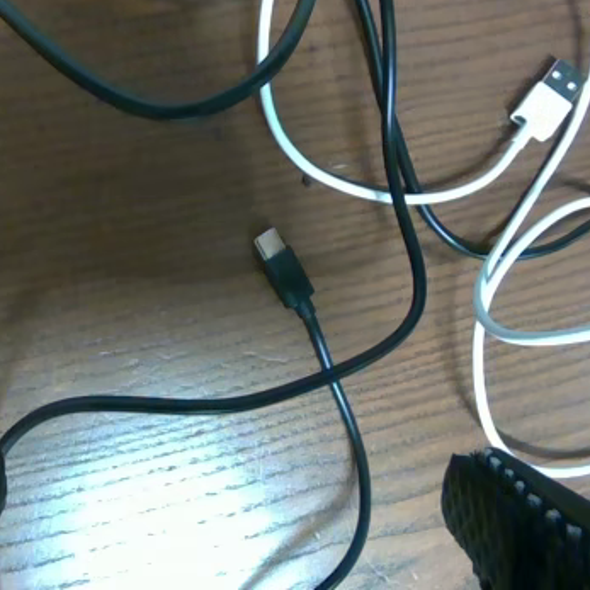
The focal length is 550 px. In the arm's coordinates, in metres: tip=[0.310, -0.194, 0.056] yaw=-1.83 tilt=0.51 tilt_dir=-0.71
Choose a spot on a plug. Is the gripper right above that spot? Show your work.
Plug: pixel (539, 114)
Spot straight below the gripper: (171, 401)
Error right in the picture ≈ 0.118 m
Error up in the picture ≈ 0.089 m
Picture right, in the arm's axes = (cos(yaw), sin(yaw)) = (cos(-1.83), sin(-1.83)) = (-0.256, -0.967)
Picture up, in the arm's axes = (-sin(yaw), cos(yaw)) = (0.967, -0.256)
Move = error right × picture right + error up × picture up = 0.118 × (-0.256, -0.967) + 0.089 × (0.967, -0.256) = (0.056, -0.137) m
New position = tip + move = (0.310, -0.194) + (0.056, -0.137) = (0.366, -0.331) m
Length of the move = √(0.056² + (-0.137)²) = 0.148 m
Lined up (within 0.02 m)? 0.148 ≥ 0.02, so no
